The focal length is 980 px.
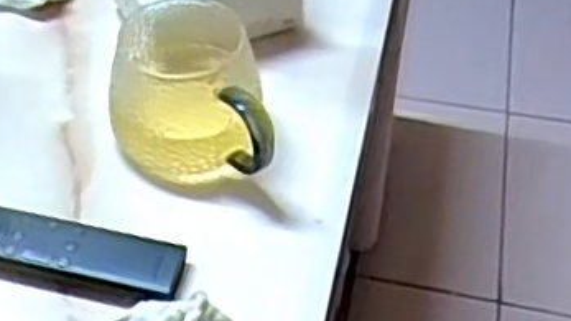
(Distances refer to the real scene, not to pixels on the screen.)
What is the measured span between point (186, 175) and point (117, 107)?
0.060 meters

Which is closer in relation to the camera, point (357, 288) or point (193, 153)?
point (193, 153)

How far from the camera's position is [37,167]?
2.018 feet

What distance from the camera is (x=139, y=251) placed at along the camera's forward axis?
1.830 feet

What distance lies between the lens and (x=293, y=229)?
0.595 m

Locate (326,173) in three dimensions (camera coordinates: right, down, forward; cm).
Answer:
(2.5, 0.8, 61.3)

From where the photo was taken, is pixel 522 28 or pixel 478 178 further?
pixel 522 28

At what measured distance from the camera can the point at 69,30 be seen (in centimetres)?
71.2

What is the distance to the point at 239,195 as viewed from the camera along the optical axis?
59.9cm

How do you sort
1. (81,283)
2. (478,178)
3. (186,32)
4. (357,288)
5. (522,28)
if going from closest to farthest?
(81,283), (186,32), (357,288), (478,178), (522,28)

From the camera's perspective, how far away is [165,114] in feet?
1.895

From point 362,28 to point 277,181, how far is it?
17.7 cm

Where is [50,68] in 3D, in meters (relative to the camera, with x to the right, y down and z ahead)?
(-0.168, -0.066, 0.685)

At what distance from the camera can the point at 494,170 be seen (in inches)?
51.14

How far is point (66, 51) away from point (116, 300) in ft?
0.745

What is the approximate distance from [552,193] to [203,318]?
2.913ft

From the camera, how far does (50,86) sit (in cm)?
67.1

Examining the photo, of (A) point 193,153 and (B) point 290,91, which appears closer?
(A) point 193,153

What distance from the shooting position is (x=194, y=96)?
22.60 inches

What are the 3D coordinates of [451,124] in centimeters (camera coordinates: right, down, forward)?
(21.4, -4.8, 129.3)

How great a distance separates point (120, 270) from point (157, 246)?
2.6 cm

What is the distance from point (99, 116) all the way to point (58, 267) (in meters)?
0.124

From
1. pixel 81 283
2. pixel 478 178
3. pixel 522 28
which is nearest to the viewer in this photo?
pixel 81 283
